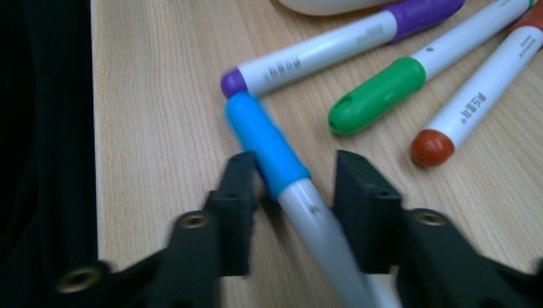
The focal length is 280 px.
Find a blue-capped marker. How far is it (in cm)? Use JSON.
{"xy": [360, 291], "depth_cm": 7.5}
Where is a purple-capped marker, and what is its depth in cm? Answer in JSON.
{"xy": [410, 16], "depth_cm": 13.5}
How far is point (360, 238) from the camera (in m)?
0.072
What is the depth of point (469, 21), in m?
0.136
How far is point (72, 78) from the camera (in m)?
0.197
